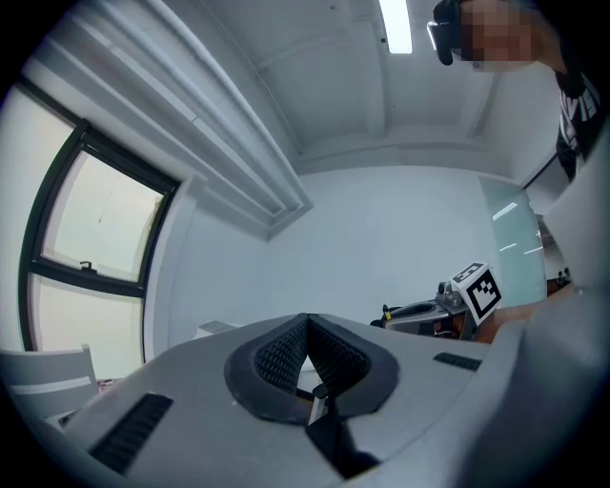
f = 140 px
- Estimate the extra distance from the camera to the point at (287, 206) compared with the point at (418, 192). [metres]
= 0.47
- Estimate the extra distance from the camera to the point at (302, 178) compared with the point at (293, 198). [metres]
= 0.29
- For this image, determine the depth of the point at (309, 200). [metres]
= 1.48
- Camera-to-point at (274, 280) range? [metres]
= 1.48
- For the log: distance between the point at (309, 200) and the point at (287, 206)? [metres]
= 0.29
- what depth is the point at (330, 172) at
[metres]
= 1.66
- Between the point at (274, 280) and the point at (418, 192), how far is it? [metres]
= 1.73
